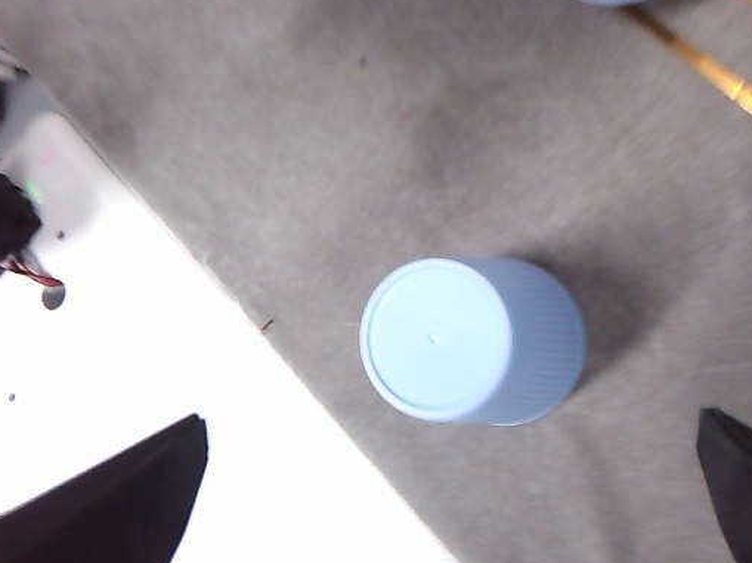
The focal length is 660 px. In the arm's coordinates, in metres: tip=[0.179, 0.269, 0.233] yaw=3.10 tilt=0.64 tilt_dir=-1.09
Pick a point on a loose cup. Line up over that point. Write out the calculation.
Loose cup: pixel (470, 342)
Where the gripper would land: (602, 409)
Gap right in the image ≈ -0.029 m
Gap up in the image ≈ 0.025 m
Image right, in the arm's axes = (cos(yaw), sin(yaw)) = (cos(3.10), sin(3.10)) = (-0.999, 0.042)
Image up, in the arm's axes = (-sin(yaw), cos(yaw)) = (-0.042, -0.999)
Move = gap right × image right + gap up × image up = -0.029 × (-0.999, 0.042) + 0.025 × (-0.042, -0.999) = (0.028, -0.026) m
Goal = tip + move = (0.179, 0.269) + (0.028, -0.026) = (0.207, 0.243) m
Distance to move = √(0.028² + (-0.026)²) = 0.038 m
Lined up to begin with (within 0.02 m)? 0.038 ≥ 0.02, so no
